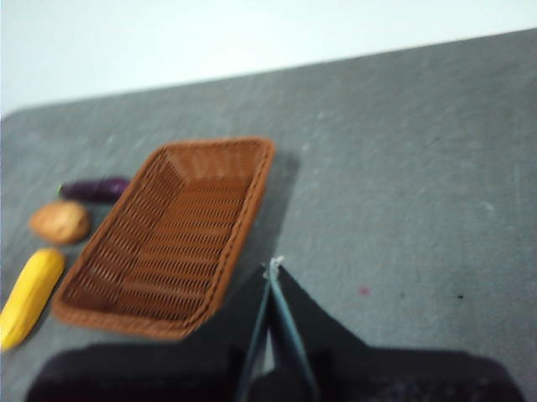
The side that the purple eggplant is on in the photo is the left.
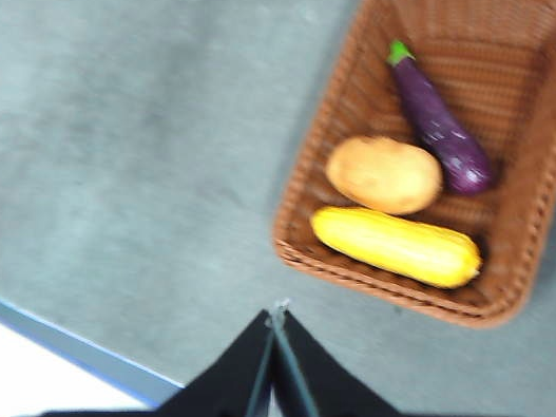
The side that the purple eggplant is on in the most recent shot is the right.
